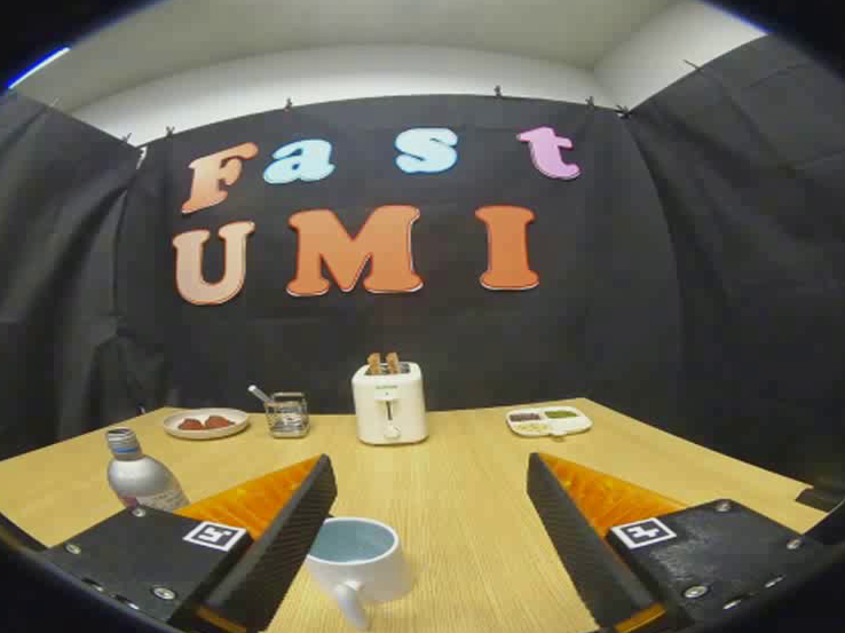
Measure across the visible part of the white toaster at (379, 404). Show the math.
True size ≈ 11.7 cm
Opposite edges: (355, 407), (423, 401)
Apparent size = √((423 - 355)² + (407 - 401)²) = 68 px
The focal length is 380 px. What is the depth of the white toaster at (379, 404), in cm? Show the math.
Depth = focal length · true size / apparent size = 380 · 11.7 / 68 = 65.4 cm
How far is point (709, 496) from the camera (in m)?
0.295
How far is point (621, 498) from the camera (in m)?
0.098
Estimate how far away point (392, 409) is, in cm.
62.7
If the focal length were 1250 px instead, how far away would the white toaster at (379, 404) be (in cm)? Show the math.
Depth = focal length · true size / apparent size = 1250 · 11.7 / 68 = 215.1 cm
